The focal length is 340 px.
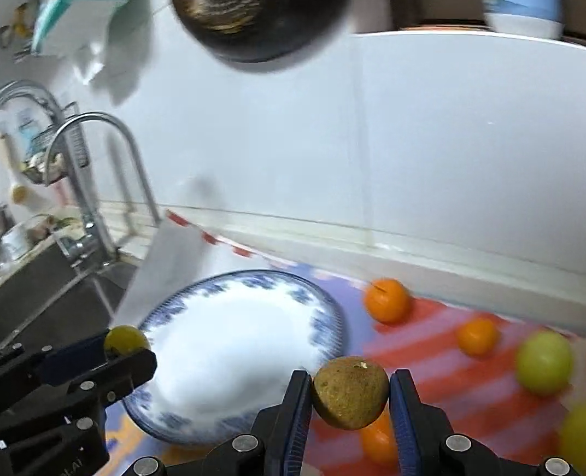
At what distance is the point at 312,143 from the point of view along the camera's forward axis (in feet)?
1.047

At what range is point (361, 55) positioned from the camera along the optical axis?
0.248 metres

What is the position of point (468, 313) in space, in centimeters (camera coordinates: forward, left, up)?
(27.0, -15.7, -6.6)

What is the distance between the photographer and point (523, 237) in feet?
0.761

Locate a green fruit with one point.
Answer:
(544, 362)

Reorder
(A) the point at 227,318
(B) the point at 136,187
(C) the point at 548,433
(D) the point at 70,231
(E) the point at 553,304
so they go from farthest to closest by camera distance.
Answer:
1. (D) the point at 70,231
2. (B) the point at 136,187
3. (A) the point at 227,318
4. (E) the point at 553,304
5. (C) the point at 548,433

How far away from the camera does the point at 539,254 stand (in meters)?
0.229

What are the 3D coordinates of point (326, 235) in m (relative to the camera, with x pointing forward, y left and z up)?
(0.361, -0.035, 0.003)

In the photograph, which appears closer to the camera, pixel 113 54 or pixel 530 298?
pixel 530 298

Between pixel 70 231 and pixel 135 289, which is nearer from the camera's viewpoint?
pixel 135 289

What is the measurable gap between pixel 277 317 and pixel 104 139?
1.753 ft

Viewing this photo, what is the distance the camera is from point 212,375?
273mm

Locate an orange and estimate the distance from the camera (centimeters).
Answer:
[387,300], 27.8 centimeters

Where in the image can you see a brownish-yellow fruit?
[350, 393]

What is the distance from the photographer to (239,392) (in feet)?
0.824

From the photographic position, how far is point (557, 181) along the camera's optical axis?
0.196m

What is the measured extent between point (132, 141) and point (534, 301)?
1.408 ft

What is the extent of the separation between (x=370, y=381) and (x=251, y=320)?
0.781 ft

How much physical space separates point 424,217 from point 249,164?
0.204m

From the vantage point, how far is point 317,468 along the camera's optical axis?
183mm
